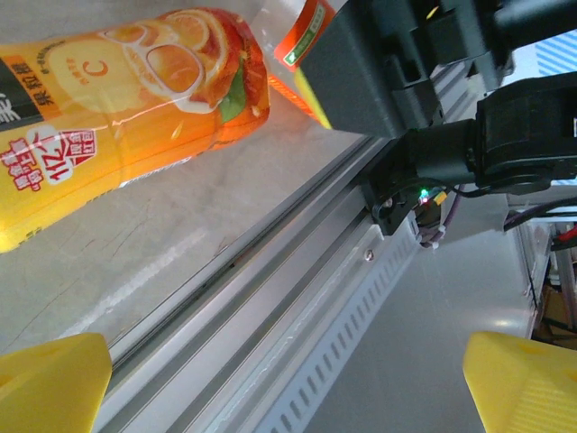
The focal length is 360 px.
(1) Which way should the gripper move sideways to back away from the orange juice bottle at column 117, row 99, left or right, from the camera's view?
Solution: right
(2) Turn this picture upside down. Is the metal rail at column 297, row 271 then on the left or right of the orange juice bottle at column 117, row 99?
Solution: left
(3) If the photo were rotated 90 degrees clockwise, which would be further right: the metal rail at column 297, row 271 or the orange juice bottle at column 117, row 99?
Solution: the orange juice bottle
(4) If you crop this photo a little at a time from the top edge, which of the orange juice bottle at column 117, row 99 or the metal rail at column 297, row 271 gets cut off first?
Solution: the orange juice bottle
